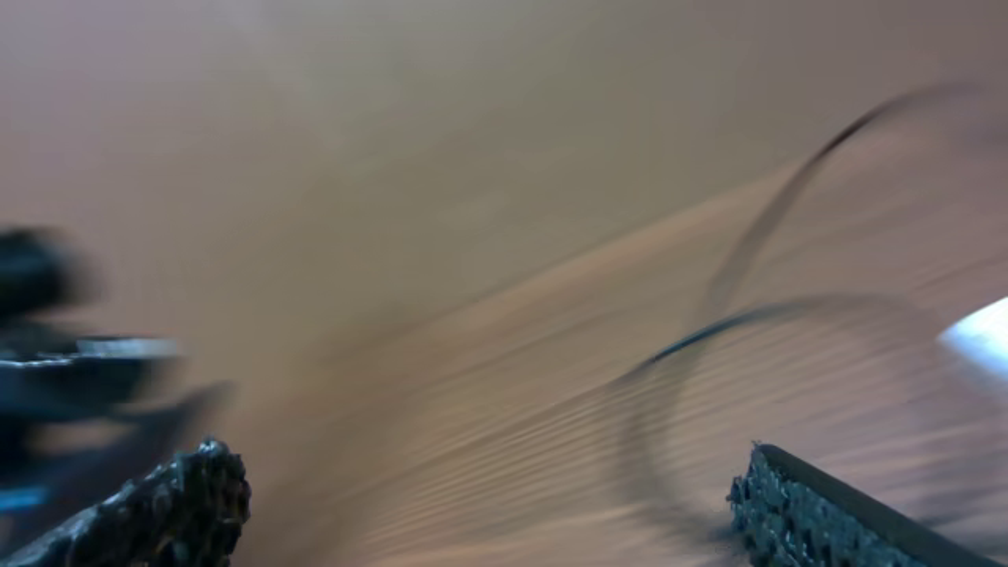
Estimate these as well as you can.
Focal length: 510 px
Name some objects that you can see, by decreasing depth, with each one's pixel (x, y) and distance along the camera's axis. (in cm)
1. black cable: [638, 473]; 32.0 cm
2. white object: [980, 337]; 27.5 cm

